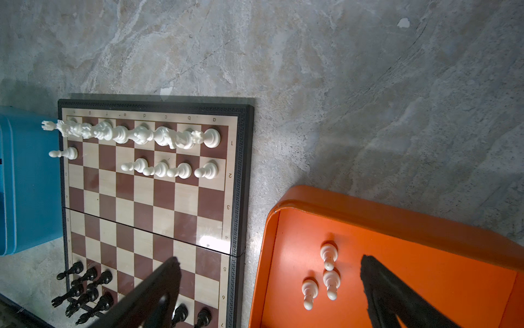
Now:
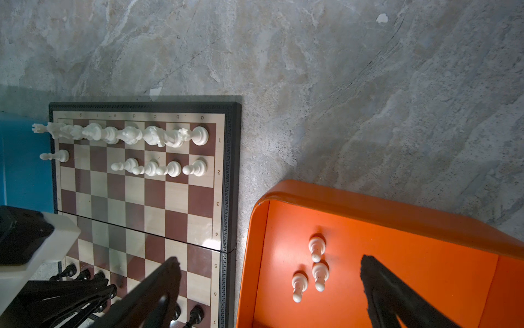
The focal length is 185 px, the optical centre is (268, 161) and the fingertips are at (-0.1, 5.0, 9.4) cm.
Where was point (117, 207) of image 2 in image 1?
[125, 206]
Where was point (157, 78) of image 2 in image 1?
[168, 78]
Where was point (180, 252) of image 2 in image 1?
[188, 255]
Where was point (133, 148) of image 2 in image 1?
[142, 148]
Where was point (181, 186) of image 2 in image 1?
[191, 188]
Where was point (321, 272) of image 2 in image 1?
[332, 279]
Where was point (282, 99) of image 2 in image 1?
[296, 103]
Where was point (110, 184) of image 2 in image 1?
[118, 183]
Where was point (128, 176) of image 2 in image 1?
[138, 176]
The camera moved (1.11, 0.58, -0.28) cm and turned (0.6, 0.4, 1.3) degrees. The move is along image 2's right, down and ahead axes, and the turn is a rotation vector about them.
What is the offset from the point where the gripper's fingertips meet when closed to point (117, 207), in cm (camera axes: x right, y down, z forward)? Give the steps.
In image 1: (125, 206)
Lens distortion: small
With the camera's turn undone = (125, 206) rotated by (-0.6, -0.4, -1.3) degrees = (124, 212)
Shift in x = 124 − 117 = 7 px, too small to triangulate
Depth by eye ≈ 23.4 cm
Right of the camera ≈ -19.3 cm
Down from the camera ≈ 5.4 cm
From the fingertips = (right, down, depth) − fingertips = (-19.3, 5.4, 23.4) − (-0.1, 5.0, 9.4) = (-19.2, 0.4, 14.0) cm
Is that point where the fingertips would close? no
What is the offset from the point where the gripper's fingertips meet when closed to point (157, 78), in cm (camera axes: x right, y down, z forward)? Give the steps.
In image 1: (168, 78)
Lens distortion: small
With the camera's turn undone = (168, 78) rotated by (-0.6, -0.4, -1.3) degrees = (165, 82)
Shift in x = 165 − 157 = 8 px, too small to triangulate
Depth by eye ≈ 22.2 cm
Right of the camera ≈ -13.4 cm
Down from the camera ≈ -9.3 cm
From the fingertips = (right, down, depth) − fingertips = (-13.4, -9.3, 22.2) − (-0.1, 5.0, 9.4) = (-13.3, -14.3, 12.8) cm
Is that point where the fingertips would close? no
